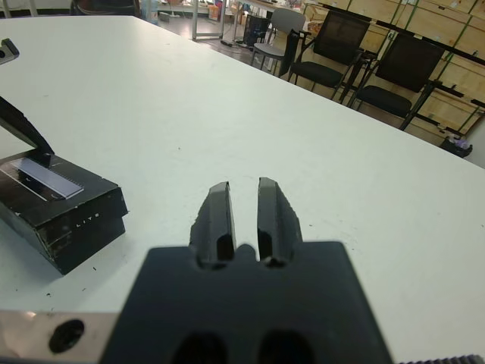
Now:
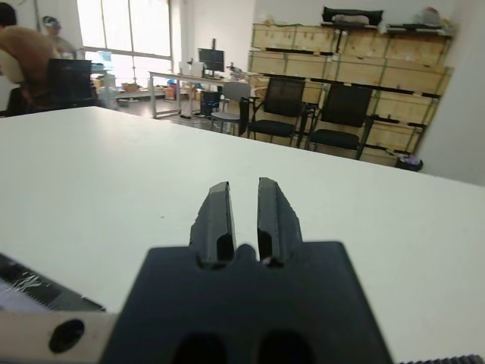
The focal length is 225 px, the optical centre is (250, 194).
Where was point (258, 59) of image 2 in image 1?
out of view
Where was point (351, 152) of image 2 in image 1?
[397, 119]
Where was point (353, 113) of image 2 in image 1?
[414, 74]
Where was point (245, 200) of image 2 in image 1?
[266, 147]
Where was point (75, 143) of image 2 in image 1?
[111, 56]
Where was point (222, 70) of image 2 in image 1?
out of view
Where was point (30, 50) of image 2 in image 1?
out of view
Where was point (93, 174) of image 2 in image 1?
[125, 92]
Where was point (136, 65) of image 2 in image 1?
out of view
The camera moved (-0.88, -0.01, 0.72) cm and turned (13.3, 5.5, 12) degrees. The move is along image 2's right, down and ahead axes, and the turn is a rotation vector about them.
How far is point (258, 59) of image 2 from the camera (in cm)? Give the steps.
Match in image 1: out of view, so can't triangulate
Depth ≈ 265.9 cm
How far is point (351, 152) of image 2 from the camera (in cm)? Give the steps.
Match in image 1: (397, 119)
Lens distortion: small
Without the rotation = (397, 119) rotated by (-13.3, -5.5, -12) degrees = (349, 152)
Shift in x = 349 - 351 = -2 px, too small to triangulate
Depth ≈ 244.3 cm
